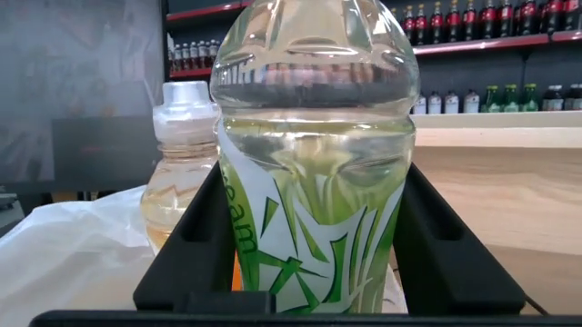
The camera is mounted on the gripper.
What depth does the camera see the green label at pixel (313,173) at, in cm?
7.1 cm.
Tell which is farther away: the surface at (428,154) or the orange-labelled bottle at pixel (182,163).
The surface at (428,154).
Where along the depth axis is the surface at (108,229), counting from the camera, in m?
0.211 m.
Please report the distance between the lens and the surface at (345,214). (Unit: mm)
75 mm.
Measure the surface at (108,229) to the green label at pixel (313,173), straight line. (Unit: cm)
20.1 cm.
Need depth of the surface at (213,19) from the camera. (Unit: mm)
1731 mm.
